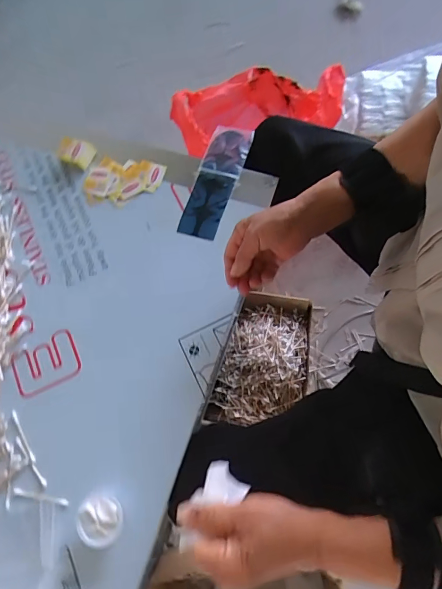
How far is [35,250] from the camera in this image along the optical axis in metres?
0.583

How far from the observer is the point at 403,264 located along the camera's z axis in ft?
1.336

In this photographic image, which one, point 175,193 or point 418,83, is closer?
point 175,193

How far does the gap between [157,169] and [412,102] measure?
27.54 inches

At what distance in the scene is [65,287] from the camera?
1.824ft

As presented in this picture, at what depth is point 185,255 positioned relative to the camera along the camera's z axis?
1.882ft

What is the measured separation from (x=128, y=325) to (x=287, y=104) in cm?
73.3

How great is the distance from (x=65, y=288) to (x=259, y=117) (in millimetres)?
714

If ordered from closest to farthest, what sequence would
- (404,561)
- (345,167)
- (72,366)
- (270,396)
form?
1. (404,561)
2. (345,167)
3. (72,366)
4. (270,396)

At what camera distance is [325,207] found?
430 millimetres

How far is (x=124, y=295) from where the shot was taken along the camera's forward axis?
0.576 m

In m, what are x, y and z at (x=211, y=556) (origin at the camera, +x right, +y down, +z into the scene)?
(-0.007, 0.202, 0.291)

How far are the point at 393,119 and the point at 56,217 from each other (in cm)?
81.6

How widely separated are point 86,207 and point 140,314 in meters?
0.187

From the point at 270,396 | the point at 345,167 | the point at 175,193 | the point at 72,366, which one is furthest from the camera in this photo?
the point at 270,396

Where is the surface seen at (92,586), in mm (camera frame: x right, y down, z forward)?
(-154, 349, 451)

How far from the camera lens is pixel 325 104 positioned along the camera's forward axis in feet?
2.659

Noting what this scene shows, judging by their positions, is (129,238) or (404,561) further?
(129,238)

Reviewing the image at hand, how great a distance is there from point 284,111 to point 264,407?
2.462 feet

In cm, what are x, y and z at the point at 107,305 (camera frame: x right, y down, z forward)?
(-17.3, 1.6, 57.6)

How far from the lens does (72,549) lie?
45.9 cm

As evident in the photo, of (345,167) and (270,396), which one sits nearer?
(345,167)

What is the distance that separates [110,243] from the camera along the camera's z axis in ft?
1.891
